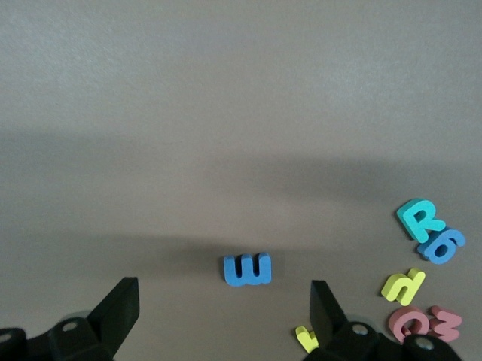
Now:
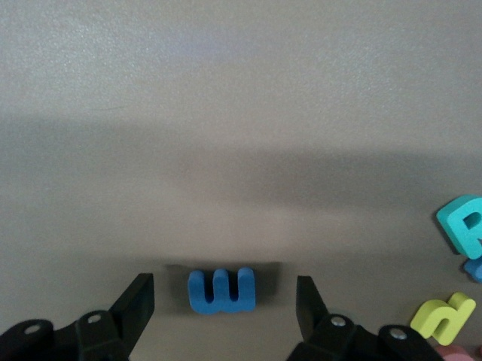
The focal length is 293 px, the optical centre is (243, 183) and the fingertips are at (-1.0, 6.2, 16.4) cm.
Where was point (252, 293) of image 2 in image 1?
[268, 271]
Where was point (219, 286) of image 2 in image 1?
[246, 266]
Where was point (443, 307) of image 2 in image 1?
[402, 278]
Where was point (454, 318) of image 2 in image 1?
[411, 285]
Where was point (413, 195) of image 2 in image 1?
[380, 198]
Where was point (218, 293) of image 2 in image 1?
[245, 271]
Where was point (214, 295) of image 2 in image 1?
[242, 272]
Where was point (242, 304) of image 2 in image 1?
[262, 277]
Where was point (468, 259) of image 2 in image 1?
[419, 243]
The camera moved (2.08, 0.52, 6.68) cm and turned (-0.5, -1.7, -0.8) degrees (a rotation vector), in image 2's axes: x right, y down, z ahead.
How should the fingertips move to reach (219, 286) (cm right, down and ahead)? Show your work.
Match in image 1: (246, 266)
Lens distortion: small
Corrected for the turn = (246, 266) rotated by (0.5, 1.7, 0.8) degrees = (254, 263)
Shift in x = 254 - 219 = 35 px
Pixels from centre = 254 - 243 = 11 px
Depth = (focal length * move right - pixels from centre * move ahead) / shift = (293 * 2.08 - 11 * 6.68) / 35 = (609.44 - 73.48) / 35 = 535.96 / 35 = 15.3 cm
Right of the camera = (x - centre x) * depth / focal length = (219 - 243) * 15.3 / 293 = -1.3 cm
Down from the camera = (y - centre y) * depth / focal length = (286 - 183) * 15.3 / 293 = 5.4 cm
Offset = (right, down, depth) - fingertips = (-1.3, 5.4, 15.3) - (-1.0, 6.2, 16.4) = (-0.3, -0.8, -1.1) cm
If I closed now, would that point be between the fingertips? yes
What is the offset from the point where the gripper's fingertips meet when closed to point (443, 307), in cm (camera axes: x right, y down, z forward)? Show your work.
Match in image 1: (402, 278)
Lens distortion: small
Corrected for the turn = (402, 278) rotated by (0.5, 1.7, 0.8) degrees = (412, 279)
Shift in x = 412 - 443 = -31 px
Pixels from centre = 412 - 243 = 169 px
Depth = (focal length * move right - pixels from centre * move ahead) / shift = (293 * 2.08 - 169 * 6.68) / (-31) = (609.44 - 1128.92) / (-31) = -519.48 / (-31) = 16.8 cm
Right of the camera ~ 11.6 cm
Down from the camera ~ 7.2 cm
Offset = (right, down, depth) - fingertips = (11.6, 7.2, 16.8) - (-1.0, 6.2, 16.4) = (12.6, 1.0, 0.4) cm
If I closed now, would that point be between the fingertips? no
